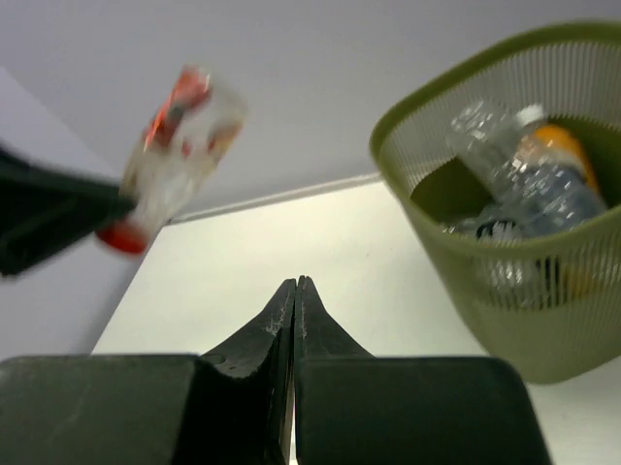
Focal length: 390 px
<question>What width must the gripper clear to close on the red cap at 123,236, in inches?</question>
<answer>About 0.8 inches, judging by the image.</answer>
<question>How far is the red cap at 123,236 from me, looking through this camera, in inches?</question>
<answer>I'd estimate 10.5 inches.</answer>
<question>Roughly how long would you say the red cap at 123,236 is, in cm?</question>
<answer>Estimated 3.1 centimeters.</answer>
